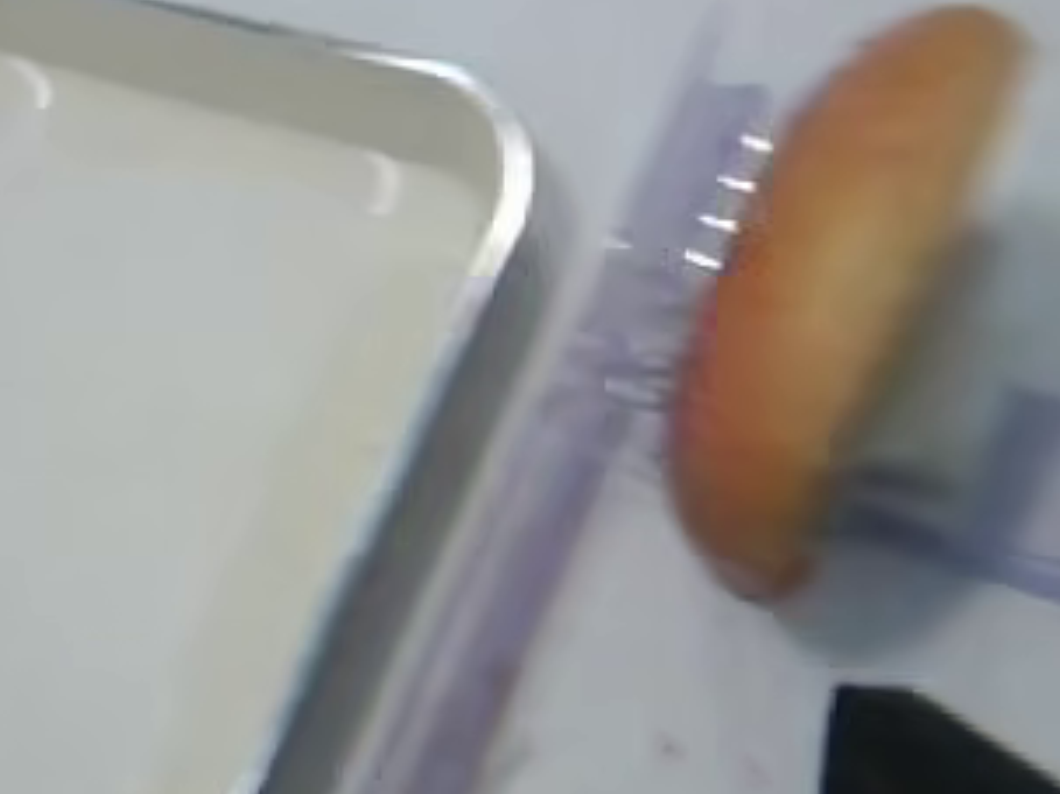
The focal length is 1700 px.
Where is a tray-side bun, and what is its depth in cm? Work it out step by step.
Location: (855, 218)
Opposite edges: (703, 553), (949, 8)
Size in pixels = √((949 − 703)² + (553 − 8)²) = 598 px
Physical size ≈ 8.5 cm
Depth = focal length × physical size ÷ size in pixels = 1700 × 8.5 ÷ 598 = 24.2 cm
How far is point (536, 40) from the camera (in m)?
0.357
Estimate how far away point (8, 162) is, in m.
0.382
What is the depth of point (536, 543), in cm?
31.8
